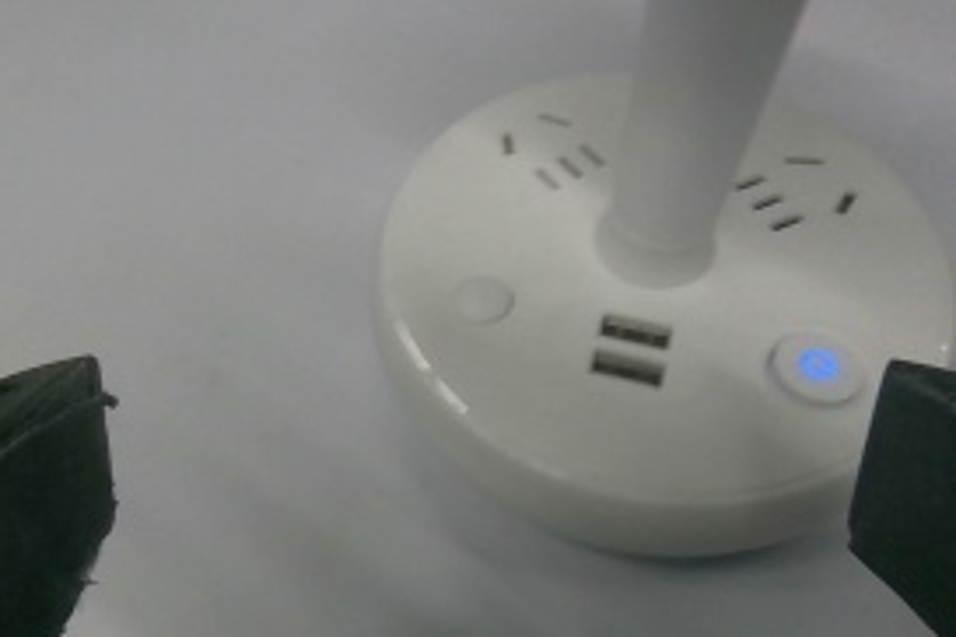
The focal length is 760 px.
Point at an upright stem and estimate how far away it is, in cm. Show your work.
Pixel: (712, 82)
Endpoints: (637, 63), (758, 111)
Span in the image = sqrt((758 - 637)**2 + (111 - 63)**2) = 130 px
Physical span ~ 2.1 cm
Depth = focal length * physical span / span in the image = 760 * 2.1 / 130 = 12.3 cm
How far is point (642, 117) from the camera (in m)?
0.127
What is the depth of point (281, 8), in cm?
26.5
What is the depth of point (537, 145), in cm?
17.8
